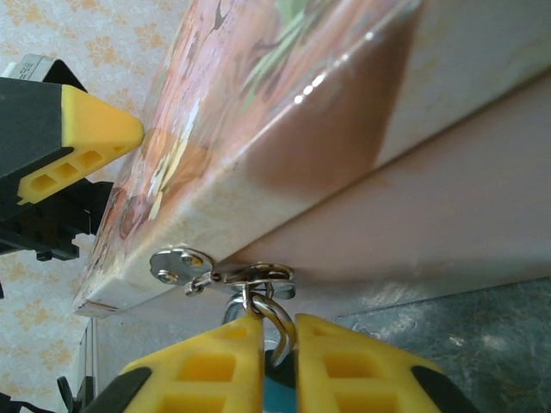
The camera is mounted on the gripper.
In the comparison between the spot at pixel (306,373) and the spot at pixel (283,384), the closer to the camera is the spot at pixel (306,373).
In the comparison between the spot at pixel (452,299) and the spot at pixel (341,381), the closer to the camera is the spot at pixel (341,381).
In the comparison between the spot at pixel (6,142) and the spot at pixel (249,238), the closer to the camera is the spot at pixel (249,238).
The straight-line distance between the spot at pixel (452,299) and the spot at pixel (341,381) is 5.8 cm.
The z-distance from the camera to the spot at pixel (231,279) is 8.9 cm.
